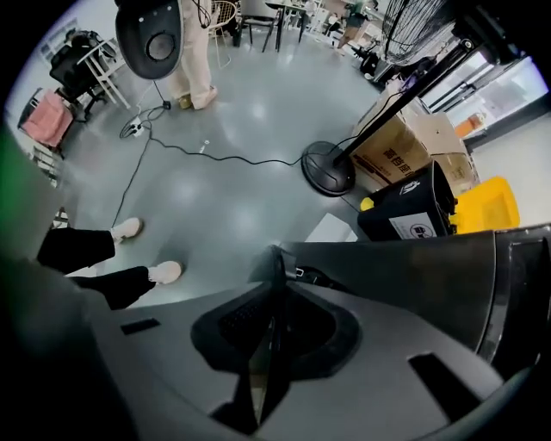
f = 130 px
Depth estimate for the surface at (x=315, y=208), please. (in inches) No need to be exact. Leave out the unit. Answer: 30
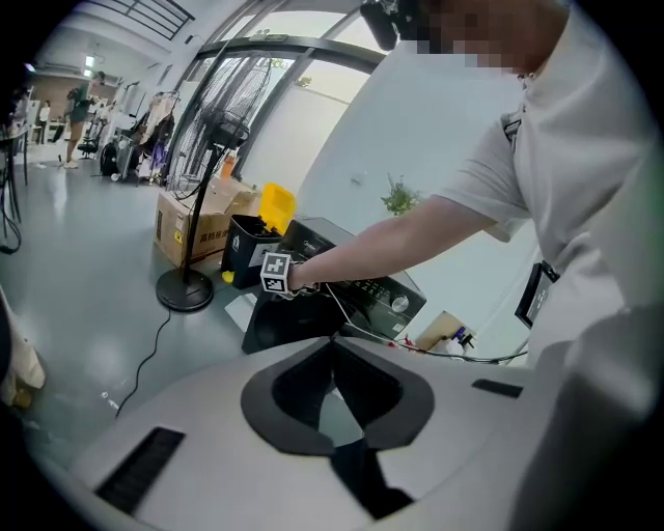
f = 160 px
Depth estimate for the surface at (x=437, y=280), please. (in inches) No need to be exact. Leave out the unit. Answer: 45
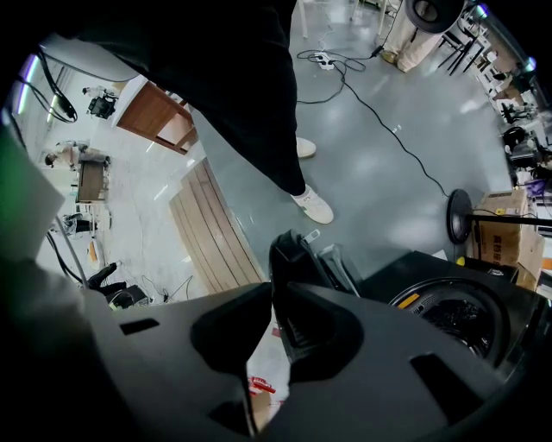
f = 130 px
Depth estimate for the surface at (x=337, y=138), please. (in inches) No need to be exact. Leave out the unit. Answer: 25
